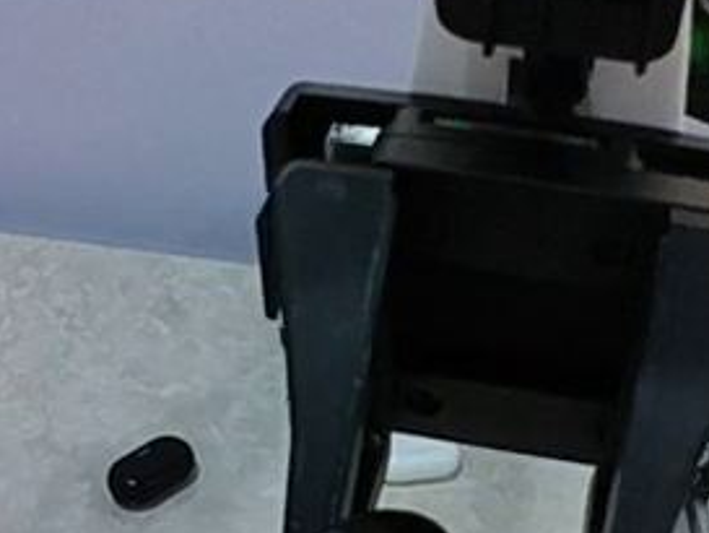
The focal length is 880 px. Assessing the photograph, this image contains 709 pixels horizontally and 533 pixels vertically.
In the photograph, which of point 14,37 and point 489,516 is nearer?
point 489,516

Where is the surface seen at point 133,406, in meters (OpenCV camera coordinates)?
(-0.171, 0.107, 0.664)

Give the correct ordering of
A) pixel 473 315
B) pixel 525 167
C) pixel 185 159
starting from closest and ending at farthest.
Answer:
pixel 525 167
pixel 473 315
pixel 185 159

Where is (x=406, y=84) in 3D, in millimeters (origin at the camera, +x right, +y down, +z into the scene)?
(47, -168, 807)

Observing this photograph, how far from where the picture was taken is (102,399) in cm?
66.9

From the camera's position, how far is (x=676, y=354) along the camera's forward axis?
12.5 cm

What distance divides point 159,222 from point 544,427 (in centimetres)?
79.0

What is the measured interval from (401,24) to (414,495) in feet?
1.366

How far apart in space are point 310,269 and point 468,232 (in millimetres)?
31

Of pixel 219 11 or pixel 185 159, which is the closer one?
pixel 219 11

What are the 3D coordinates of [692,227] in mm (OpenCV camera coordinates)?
(53, -7, 132)

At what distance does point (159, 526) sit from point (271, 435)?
0.120m

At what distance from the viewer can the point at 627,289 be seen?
15.0 cm

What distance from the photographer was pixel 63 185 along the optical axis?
36.19 inches

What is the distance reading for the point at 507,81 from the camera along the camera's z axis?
187mm

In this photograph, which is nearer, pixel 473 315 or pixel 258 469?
pixel 473 315

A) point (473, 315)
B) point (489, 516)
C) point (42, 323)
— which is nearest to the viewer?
point (473, 315)

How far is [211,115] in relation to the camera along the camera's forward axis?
854 mm

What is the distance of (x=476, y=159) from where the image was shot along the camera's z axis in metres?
0.150

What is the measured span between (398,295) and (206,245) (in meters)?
0.774

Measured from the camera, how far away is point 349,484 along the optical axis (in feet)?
0.407

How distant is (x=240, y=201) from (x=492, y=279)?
29.39 inches

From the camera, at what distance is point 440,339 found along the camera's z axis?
0.178 meters
